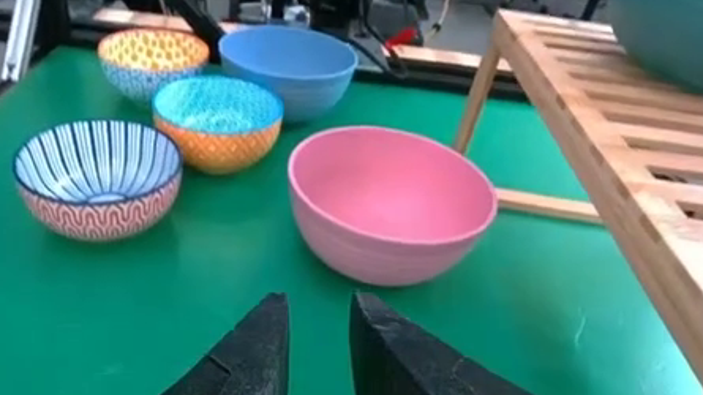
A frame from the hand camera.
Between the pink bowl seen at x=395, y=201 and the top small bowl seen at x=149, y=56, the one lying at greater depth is the top small bowl.
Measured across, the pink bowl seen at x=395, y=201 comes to 14.1 centimeters.
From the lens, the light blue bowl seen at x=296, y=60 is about 61.6 centimeters away.
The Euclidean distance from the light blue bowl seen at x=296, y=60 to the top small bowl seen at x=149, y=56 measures 17.1 centimeters.
